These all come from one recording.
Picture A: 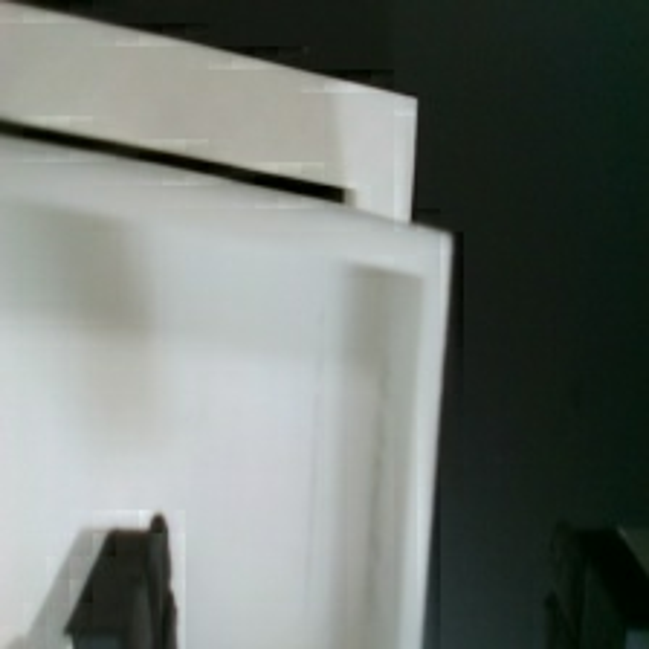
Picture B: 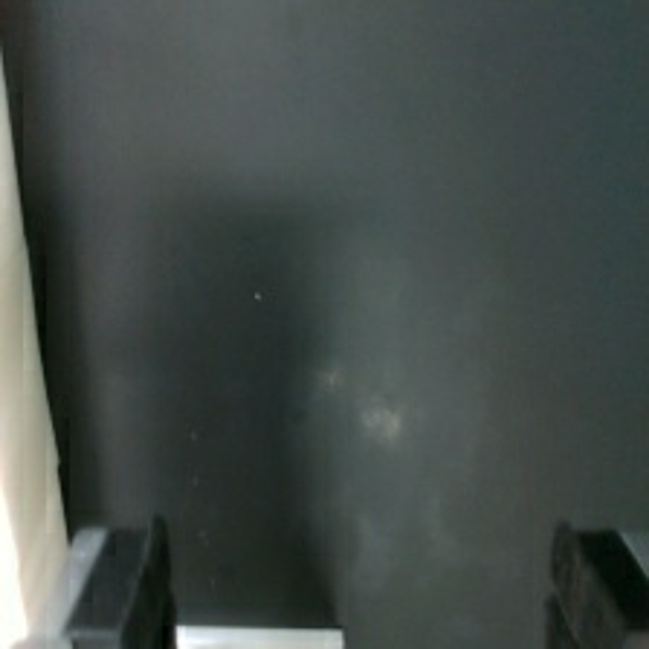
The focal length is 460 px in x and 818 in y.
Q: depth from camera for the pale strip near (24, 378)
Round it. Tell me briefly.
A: Depth: 6 inches.
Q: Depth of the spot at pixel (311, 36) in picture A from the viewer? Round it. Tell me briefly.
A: Approximately 7 inches.
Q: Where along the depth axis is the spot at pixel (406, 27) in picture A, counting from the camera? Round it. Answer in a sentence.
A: It's about 7 inches away.
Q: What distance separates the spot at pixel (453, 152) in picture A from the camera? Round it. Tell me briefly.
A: Maybe 8 inches.
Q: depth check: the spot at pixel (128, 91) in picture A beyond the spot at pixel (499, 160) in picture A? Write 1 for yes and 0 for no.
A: 0
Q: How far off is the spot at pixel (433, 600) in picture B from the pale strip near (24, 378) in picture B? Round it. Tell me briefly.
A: Roughly 7 inches in a straight line.
